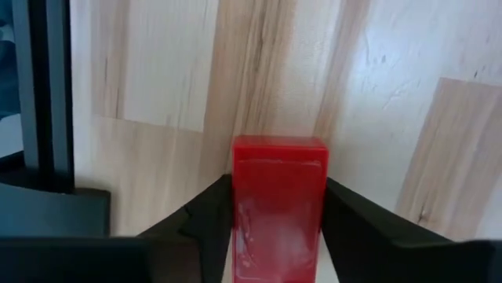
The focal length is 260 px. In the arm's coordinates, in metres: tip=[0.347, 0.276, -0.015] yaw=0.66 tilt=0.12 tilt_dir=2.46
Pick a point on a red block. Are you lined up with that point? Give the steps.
Red block: pixel (278, 169)
Going straight down, the gripper lands at: (276, 186)
Offset right in the picture: about -0.001 m
Offset up in the picture: about 0.016 m
Picture right, in the arm's axes = (cos(yaw), sin(yaw)) = (cos(0.66), sin(0.66)) = (0.790, 0.613)
Picture up, in the arm's axes = (-sin(yaw), cos(yaw)) = (-0.613, 0.790)
Move = offset right * picture right + offset up * picture up = -0.001 * (0.790, 0.613) + 0.016 * (-0.613, 0.790) = (-0.011, 0.012) m
Goal = tip + move = (0.347, 0.276) + (-0.011, 0.012) = (0.336, 0.288) m
Length of the move = sqrt((-0.011)^2 + 0.012^2) = 0.016 m
Lined up (within 0.02 m)? 0.016 < 0.02, so yes
